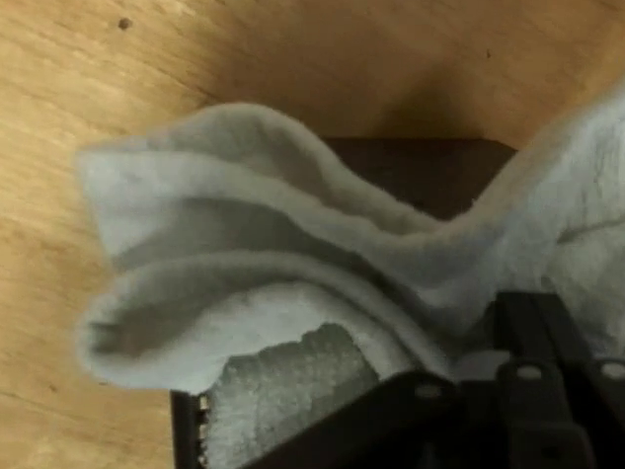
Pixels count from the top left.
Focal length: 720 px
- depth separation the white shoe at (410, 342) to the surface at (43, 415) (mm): not found
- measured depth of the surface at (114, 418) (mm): 337
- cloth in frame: yes
